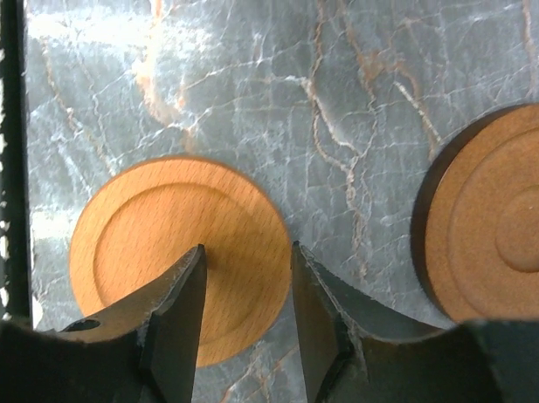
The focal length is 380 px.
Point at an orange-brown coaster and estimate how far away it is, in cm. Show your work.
Position in the image: (178, 202)
Edge pixels: (84, 208), (284, 298)
Size in pixels = √((284 − 84)² + (298 − 208)²) = 219 px
Real size ≈ 8.9 cm
Depth = focal length × real size / size in pixels = 380 × 8.9 / 219 = 15.4 cm
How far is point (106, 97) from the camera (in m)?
0.147
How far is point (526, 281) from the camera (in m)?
0.169
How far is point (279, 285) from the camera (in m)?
0.159
